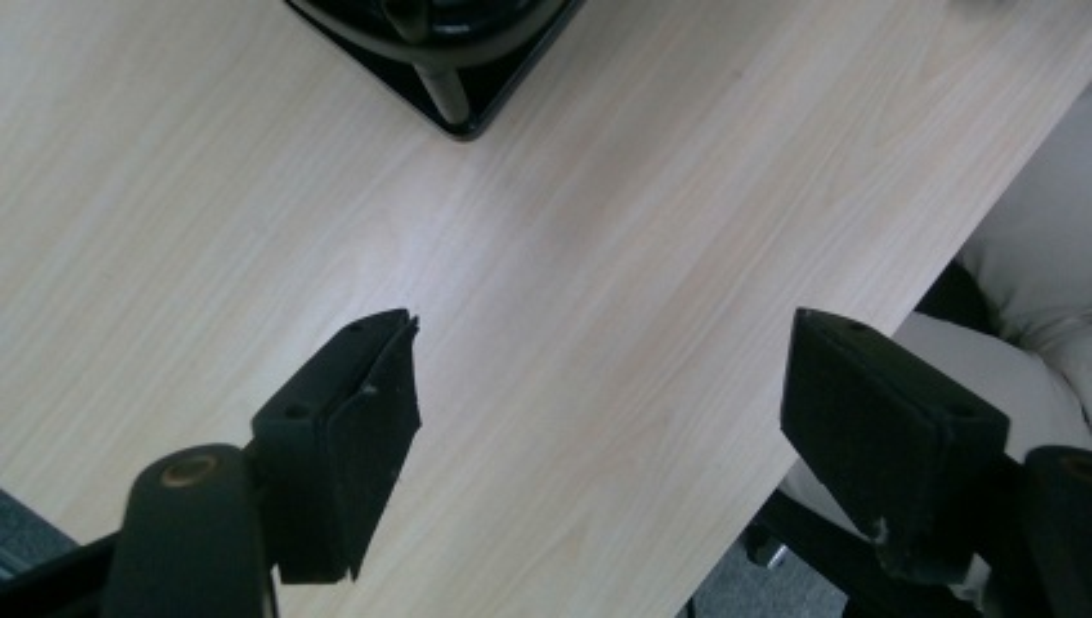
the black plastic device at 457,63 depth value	19.6 cm.
